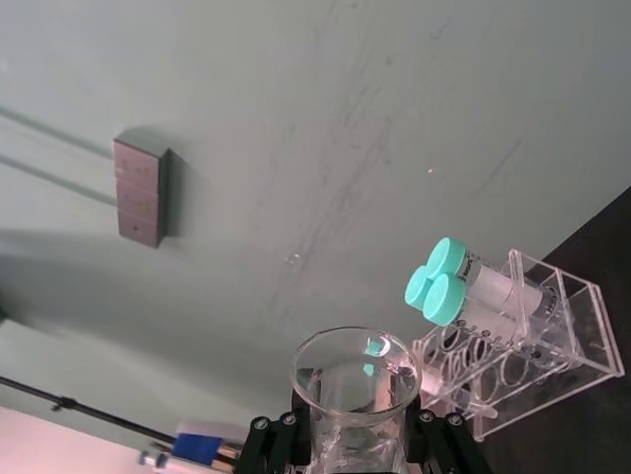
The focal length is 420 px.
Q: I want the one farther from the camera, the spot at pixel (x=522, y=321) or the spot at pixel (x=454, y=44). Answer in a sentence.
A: Between the spot at pixel (x=522, y=321) and the spot at pixel (x=454, y=44), the more distant from the lens is the spot at pixel (x=454, y=44).
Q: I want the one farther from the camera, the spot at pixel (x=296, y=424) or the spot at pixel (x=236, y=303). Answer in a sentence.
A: Between the spot at pixel (x=296, y=424) and the spot at pixel (x=236, y=303), the more distant from the lens is the spot at pixel (x=236, y=303).
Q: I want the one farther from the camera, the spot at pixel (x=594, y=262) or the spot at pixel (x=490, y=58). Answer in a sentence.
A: Between the spot at pixel (x=594, y=262) and the spot at pixel (x=490, y=58), the more distant from the lens is the spot at pixel (x=490, y=58).
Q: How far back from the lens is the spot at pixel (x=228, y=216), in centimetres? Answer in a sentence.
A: The camera depth at the spot at pixel (x=228, y=216) is 87.0 centimeters.
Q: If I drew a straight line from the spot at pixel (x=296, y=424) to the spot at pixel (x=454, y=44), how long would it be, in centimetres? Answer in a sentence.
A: The distance of the spot at pixel (x=296, y=424) from the spot at pixel (x=454, y=44) is about 55.0 centimeters.
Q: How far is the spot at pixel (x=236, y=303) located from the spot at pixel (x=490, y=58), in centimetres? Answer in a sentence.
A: As the crow flies, the spot at pixel (x=236, y=303) to the spot at pixel (x=490, y=58) is 80.8 centimeters.
